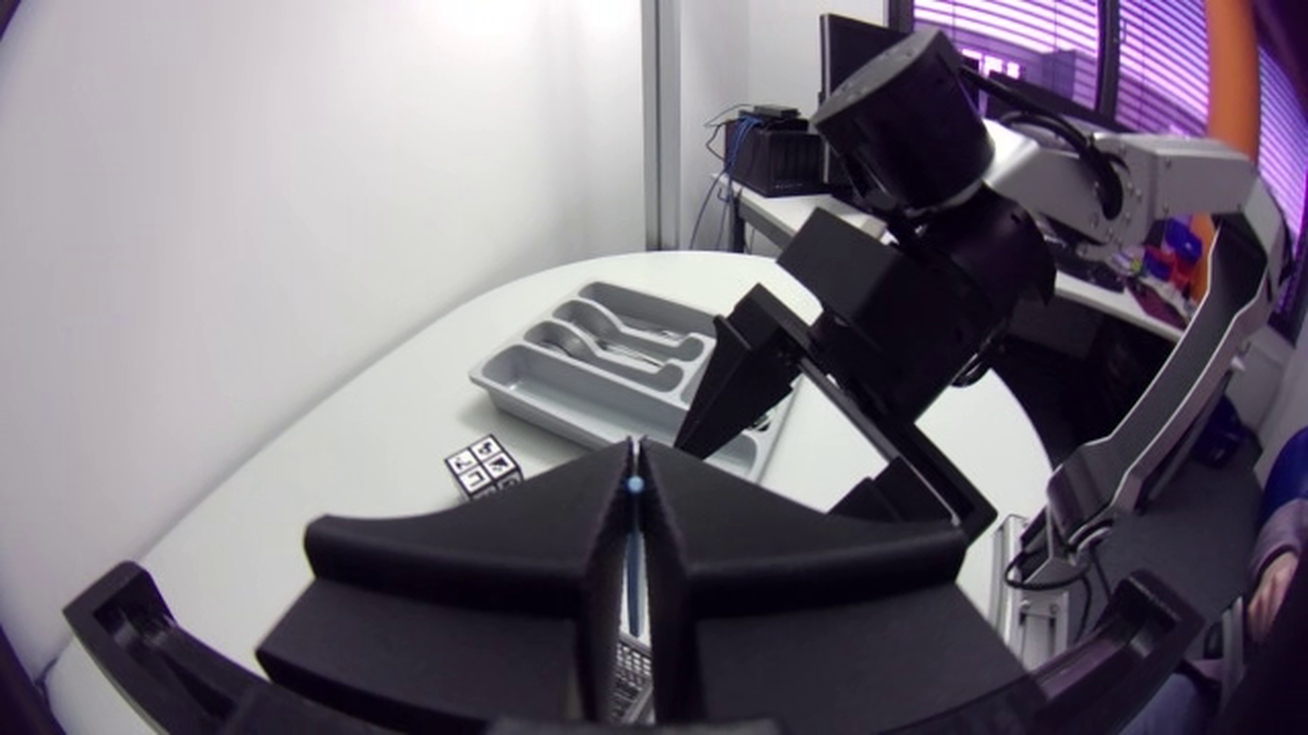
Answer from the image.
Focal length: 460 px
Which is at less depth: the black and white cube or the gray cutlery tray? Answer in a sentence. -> The black and white cube is the nearer one.
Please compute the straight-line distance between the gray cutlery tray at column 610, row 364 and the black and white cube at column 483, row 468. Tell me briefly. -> ~247 millimetres
